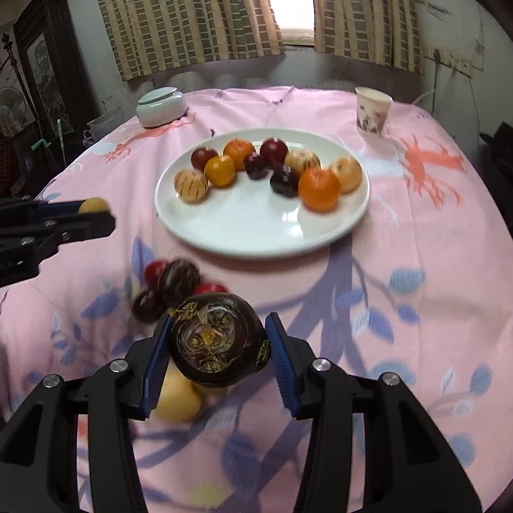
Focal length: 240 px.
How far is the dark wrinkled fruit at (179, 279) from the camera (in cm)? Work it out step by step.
Real size ≈ 3.9 cm
Endpoints: (162, 298), (194, 264)
Size in the image = sqrt((194 - 162)^2 + (298 - 264)^2) = 47 px
Distance from the camera = focal length * real size / size in the image = 240 * 3.9 / 47 = 19.9 cm
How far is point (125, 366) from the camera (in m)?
0.074
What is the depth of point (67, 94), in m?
1.102
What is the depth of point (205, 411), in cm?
15.2
